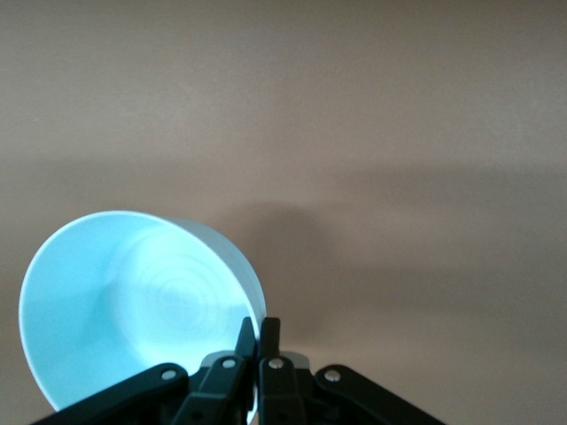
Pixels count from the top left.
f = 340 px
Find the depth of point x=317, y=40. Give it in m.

About 0.237 metres.

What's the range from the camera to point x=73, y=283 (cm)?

About 17.3 centimetres.

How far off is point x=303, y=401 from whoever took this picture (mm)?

About 104 millimetres.

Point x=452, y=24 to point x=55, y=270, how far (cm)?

About 27.6 centimetres.

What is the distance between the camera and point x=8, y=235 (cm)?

About 29.6 centimetres.

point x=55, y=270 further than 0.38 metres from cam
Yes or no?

No.

